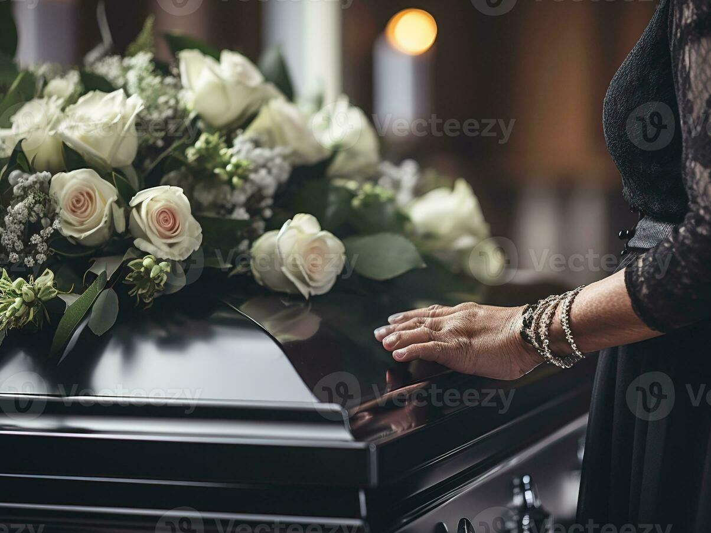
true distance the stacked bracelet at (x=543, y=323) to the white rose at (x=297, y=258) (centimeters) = 25.5
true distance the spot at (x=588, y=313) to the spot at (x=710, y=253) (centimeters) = 11.7
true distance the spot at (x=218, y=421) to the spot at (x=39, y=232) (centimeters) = 28.9
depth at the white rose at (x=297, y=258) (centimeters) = 100.4
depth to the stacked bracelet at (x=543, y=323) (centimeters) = 89.2
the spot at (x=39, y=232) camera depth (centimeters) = 94.1
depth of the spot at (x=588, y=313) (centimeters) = 86.9
